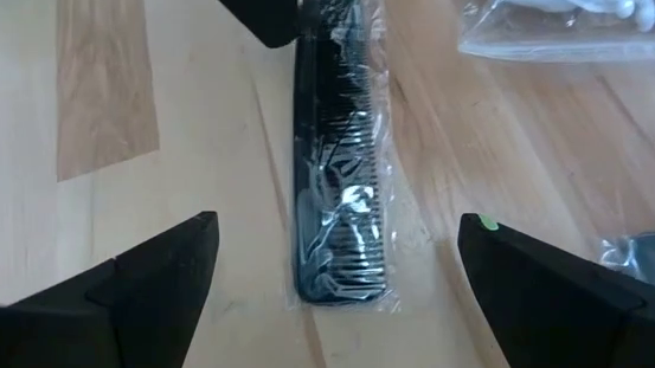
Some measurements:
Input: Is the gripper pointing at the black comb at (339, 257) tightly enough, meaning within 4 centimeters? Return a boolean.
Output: True
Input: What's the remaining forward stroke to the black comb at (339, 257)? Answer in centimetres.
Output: 1.2 centimeters.
